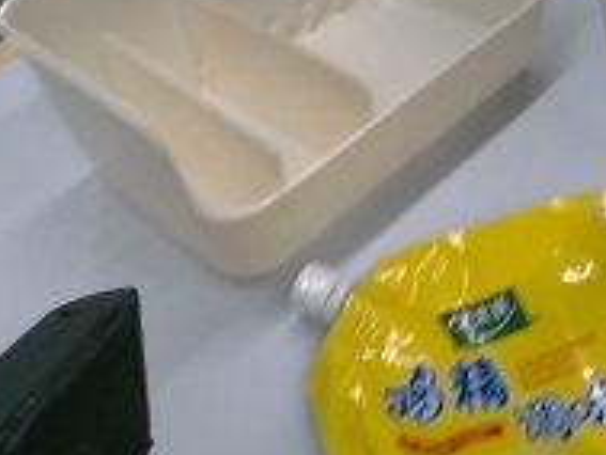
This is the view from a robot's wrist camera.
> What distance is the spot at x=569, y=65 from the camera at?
37.6 centimetres
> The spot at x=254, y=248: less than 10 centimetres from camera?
no
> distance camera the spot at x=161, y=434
25.7 centimetres
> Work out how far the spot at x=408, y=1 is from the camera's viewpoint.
42.6 centimetres
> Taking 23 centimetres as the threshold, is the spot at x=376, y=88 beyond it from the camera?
yes
